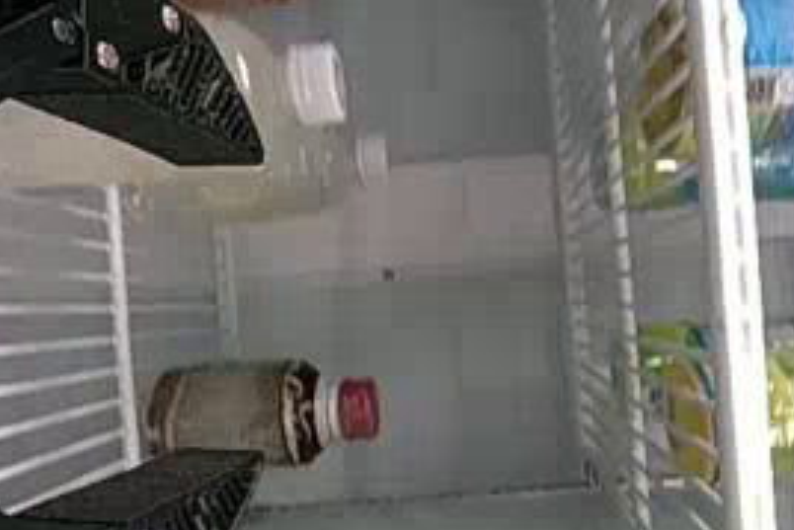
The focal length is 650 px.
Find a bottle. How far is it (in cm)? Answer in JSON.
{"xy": [268, 407], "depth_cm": 36.1}
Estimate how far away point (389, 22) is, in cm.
53.1
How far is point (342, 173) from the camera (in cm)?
37.8
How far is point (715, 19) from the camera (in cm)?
19.3
